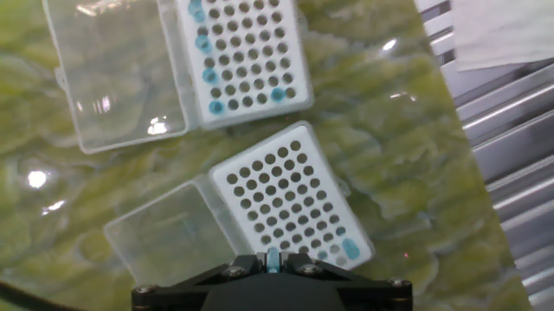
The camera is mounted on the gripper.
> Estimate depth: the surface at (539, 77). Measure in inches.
It's roughly 14.3 inches from the lens.
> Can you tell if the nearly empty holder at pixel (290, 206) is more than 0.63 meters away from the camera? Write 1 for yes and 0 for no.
0
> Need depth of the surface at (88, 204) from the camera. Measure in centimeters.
I'd say 38.9 centimeters.
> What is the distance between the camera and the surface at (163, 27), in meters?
I'd estimate 0.354 meters.
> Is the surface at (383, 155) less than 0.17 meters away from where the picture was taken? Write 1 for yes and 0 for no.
0
